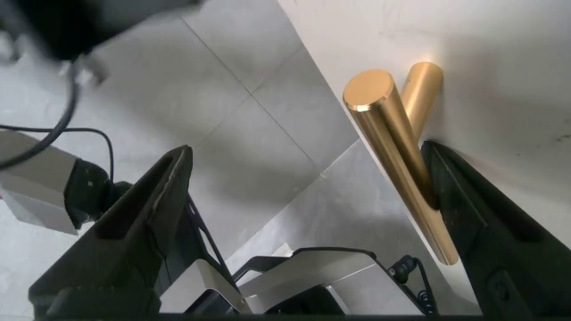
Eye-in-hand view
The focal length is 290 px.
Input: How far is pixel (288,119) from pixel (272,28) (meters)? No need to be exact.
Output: around 0.22 meters
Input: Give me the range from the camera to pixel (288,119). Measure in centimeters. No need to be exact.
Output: around 71 centimeters
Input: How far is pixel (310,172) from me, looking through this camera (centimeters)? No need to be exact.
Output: around 85 centimeters
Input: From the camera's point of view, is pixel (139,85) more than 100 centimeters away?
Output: nope
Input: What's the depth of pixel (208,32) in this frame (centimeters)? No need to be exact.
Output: around 52 centimeters
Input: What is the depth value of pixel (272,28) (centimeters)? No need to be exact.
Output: around 56 centimeters
